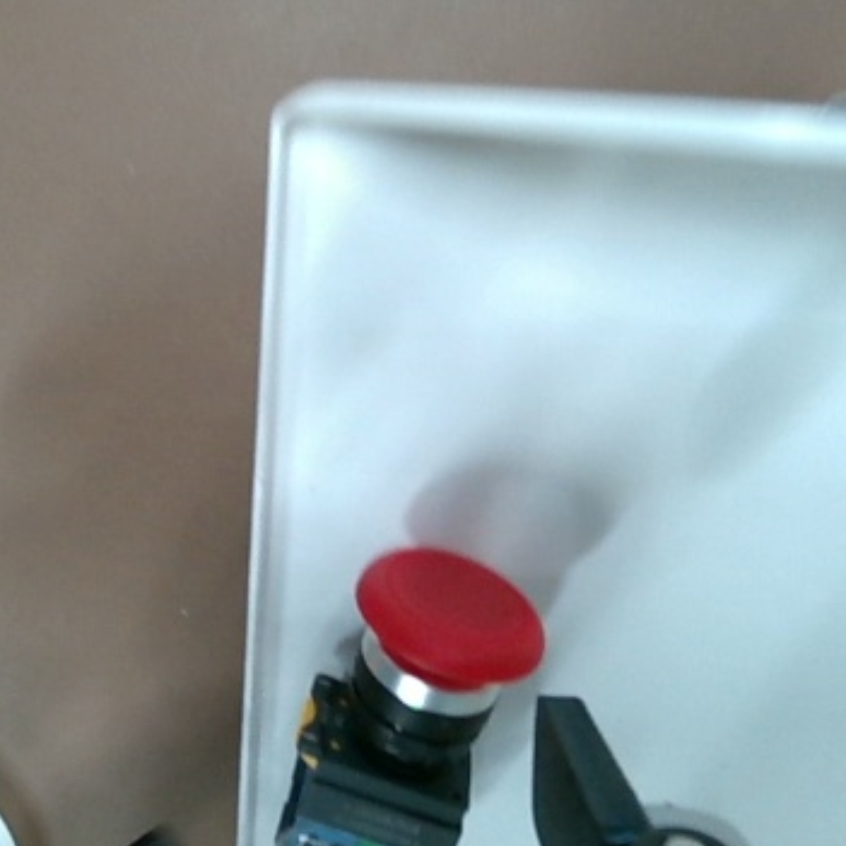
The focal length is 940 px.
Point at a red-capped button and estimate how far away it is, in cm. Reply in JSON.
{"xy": [451, 618], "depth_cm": 18.1}
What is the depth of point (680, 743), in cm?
19.9
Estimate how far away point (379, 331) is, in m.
0.19
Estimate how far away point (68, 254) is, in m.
0.34
